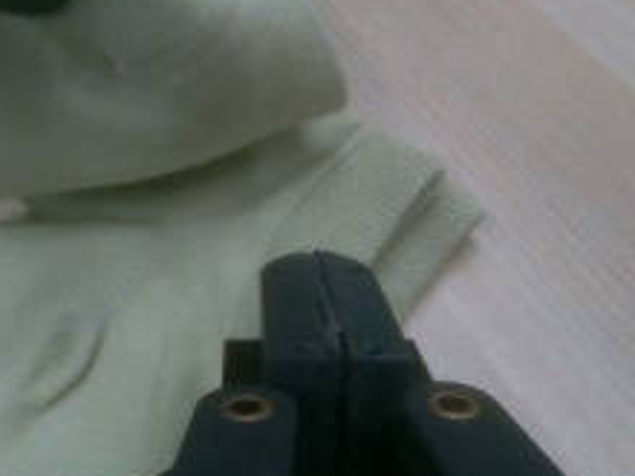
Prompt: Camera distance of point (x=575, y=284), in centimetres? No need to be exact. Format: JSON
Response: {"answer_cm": 13}

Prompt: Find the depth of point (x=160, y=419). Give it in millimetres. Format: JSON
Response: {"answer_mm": 101}

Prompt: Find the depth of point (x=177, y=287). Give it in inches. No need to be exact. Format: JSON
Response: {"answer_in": 5}

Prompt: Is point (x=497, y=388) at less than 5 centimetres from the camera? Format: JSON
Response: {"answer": false}

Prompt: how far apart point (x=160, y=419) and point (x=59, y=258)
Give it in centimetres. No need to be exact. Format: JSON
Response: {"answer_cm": 5}

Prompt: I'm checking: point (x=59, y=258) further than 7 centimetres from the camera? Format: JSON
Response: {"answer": true}

